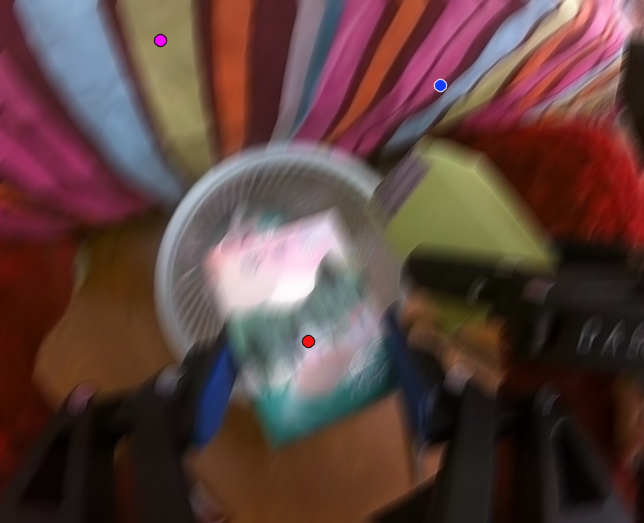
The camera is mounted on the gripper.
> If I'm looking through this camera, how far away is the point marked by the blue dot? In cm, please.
21.9 cm.
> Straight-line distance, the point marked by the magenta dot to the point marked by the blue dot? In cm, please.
21.5 cm.
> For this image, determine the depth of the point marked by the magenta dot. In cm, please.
9.5 cm.
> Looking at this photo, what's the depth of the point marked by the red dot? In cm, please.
9.6 cm.
